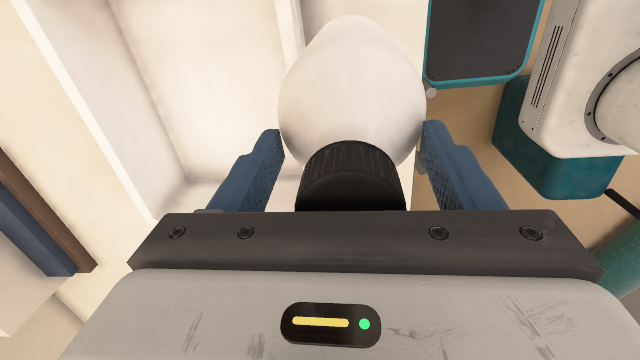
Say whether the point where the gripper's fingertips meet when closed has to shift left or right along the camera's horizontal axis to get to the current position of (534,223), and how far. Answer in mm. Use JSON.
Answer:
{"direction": "right", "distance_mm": 35}

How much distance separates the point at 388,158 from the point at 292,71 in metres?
0.081

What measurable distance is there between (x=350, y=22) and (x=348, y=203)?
16.9 cm

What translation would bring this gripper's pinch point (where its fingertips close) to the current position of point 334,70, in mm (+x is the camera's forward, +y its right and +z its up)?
(-30, -10, 29)

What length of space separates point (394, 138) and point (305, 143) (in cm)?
4.1

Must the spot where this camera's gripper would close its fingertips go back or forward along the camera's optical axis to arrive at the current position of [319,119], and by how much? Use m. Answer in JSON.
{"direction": "back", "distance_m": 0.038}

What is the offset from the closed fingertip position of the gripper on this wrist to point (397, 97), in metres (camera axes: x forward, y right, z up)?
(-0.031, 0.020, 0.016)

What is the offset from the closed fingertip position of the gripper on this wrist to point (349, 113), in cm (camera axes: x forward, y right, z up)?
(-4.3, -0.4, 0.5)

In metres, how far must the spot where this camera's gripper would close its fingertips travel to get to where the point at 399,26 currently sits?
0.343

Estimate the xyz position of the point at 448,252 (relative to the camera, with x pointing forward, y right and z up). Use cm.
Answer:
(6.4, 3.0, -1.7)

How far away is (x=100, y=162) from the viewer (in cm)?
61.0

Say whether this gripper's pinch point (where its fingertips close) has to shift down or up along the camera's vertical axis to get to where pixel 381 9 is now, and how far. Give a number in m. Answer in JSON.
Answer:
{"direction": "up", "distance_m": 0.226}

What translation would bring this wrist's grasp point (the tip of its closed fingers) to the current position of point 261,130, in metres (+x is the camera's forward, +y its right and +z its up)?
(0.361, -0.128, 0.070)

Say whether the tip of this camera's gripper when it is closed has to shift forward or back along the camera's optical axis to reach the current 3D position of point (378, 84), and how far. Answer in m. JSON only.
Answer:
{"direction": "back", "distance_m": 0.034}

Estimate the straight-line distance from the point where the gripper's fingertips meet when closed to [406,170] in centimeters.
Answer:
42.0

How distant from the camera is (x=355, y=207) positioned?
0.090 metres

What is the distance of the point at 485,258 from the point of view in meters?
0.061

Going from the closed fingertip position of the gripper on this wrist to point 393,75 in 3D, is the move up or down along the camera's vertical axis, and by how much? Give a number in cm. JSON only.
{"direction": "up", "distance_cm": 2.7}

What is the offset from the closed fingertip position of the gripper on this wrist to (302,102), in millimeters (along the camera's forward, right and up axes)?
(-26, -26, 15)

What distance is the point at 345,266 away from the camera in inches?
2.51
